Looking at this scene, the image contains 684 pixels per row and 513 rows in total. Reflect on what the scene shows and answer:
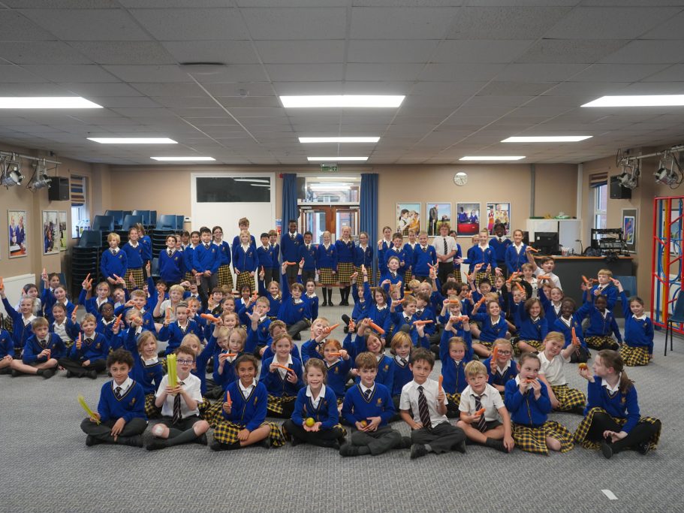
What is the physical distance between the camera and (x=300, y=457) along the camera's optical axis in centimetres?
390

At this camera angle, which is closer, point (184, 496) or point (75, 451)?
point (184, 496)

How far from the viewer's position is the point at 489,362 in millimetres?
4771

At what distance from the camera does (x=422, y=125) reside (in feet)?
22.8

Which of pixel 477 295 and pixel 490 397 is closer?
pixel 490 397

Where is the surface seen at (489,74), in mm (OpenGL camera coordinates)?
(1214, 1501, -4523)

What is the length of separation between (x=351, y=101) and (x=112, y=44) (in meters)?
2.51

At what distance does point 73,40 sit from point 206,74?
106 centimetres

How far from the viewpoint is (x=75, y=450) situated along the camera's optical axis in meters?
3.95

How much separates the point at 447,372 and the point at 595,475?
5.11ft

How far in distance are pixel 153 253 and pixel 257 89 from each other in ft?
24.3

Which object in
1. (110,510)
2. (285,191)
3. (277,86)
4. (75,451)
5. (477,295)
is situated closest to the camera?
(110,510)

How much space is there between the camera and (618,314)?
30.5ft

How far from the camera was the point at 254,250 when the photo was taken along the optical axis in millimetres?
9337

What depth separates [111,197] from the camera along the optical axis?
1250 cm

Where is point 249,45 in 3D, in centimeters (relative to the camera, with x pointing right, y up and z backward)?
(-63, 144, -371)

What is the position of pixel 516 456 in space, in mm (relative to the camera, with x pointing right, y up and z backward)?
(1241, -1424, -3909)

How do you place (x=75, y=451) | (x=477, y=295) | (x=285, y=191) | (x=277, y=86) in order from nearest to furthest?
(x=75, y=451), (x=277, y=86), (x=477, y=295), (x=285, y=191)

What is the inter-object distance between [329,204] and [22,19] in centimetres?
969

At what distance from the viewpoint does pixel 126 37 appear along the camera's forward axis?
3.55 metres

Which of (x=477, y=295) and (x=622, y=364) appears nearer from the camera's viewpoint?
(x=622, y=364)

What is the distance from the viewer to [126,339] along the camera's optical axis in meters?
5.63

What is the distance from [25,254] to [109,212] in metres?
2.95
